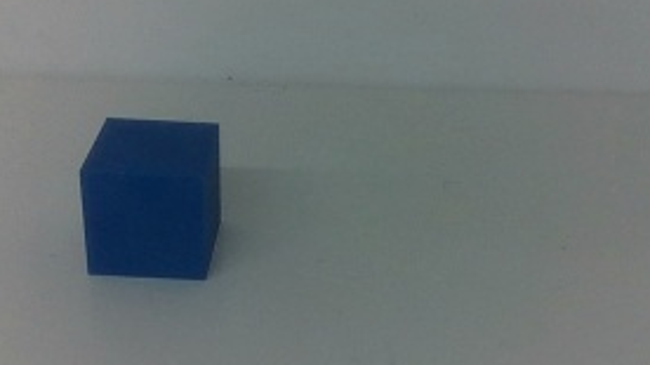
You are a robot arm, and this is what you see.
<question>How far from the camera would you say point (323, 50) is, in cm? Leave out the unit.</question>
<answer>63.4</answer>
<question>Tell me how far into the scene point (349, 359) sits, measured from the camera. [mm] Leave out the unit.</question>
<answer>413</answer>
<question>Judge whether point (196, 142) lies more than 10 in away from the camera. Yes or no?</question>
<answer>Yes.</answer>
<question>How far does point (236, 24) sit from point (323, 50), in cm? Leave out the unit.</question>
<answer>5.4</answer>
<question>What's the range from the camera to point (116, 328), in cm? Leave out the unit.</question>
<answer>42.7</answer>
